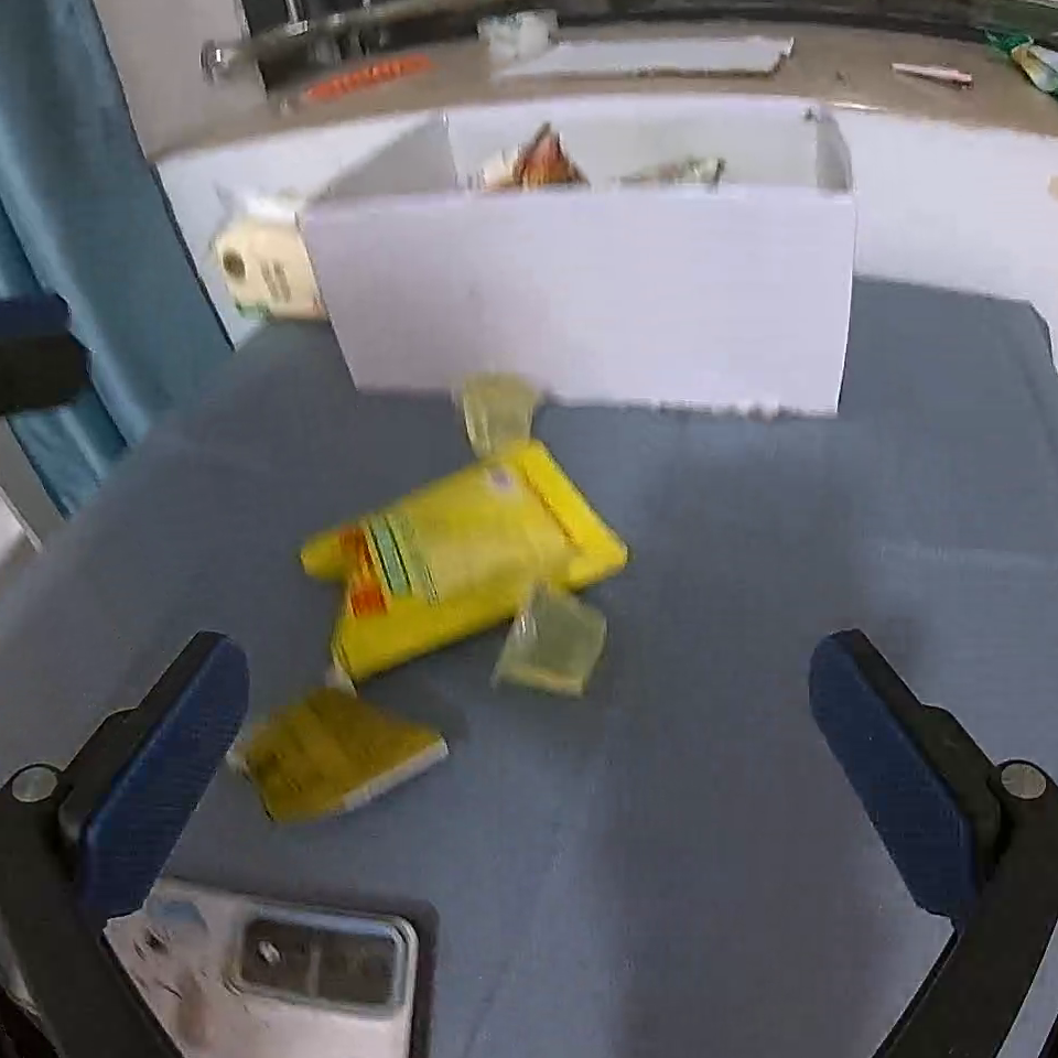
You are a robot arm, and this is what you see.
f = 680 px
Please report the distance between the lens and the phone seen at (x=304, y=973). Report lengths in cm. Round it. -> 15 cm.
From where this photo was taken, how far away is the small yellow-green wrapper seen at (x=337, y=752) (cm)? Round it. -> 20 cm.
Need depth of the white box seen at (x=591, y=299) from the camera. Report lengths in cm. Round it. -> 32 cm.
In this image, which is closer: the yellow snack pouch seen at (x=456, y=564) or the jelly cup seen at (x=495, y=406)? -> The yellow snack pouch.
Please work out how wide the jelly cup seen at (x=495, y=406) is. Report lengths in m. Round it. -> 0.04 m.
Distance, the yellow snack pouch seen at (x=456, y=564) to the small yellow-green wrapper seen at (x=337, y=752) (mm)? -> 97 mm.
